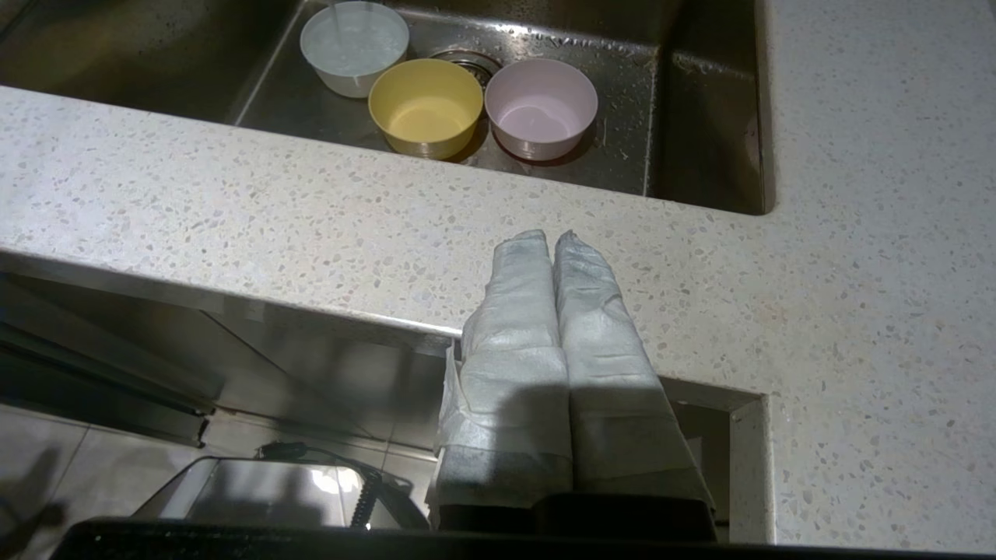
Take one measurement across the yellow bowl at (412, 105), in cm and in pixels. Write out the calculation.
Real size ≈ 10.9 cm
Edges: (368, 98), (478, 116)
Apparent size = √((478 - 368)² + (116 - 98)²) = 111 px
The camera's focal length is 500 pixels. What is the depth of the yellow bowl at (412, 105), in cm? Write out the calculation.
Distance = focal length · real size / apparent size = 500 · 10.9 / 111 = 49.1 cm
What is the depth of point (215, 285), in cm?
21.2
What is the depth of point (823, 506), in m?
0.18
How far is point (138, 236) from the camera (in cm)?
22.0
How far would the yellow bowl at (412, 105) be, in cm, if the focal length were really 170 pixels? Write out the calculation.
Distance = focal length · real size / apparent size = 170 · 10.9 / 111 = 16.7 cm
